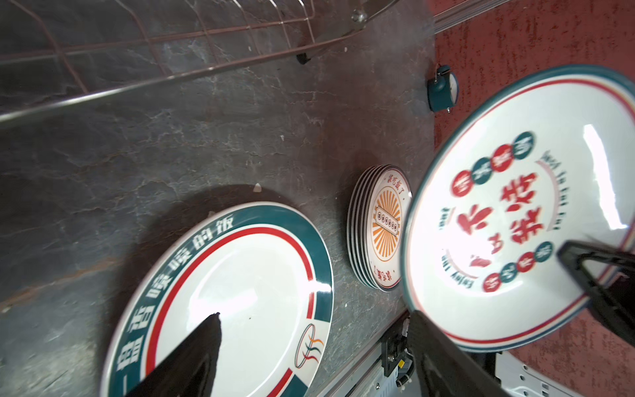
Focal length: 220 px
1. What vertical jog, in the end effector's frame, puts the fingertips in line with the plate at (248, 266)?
5.5 cm down.
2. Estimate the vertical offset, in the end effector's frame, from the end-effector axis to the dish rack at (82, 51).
10.0 cm up.
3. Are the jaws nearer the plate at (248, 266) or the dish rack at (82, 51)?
The plate.
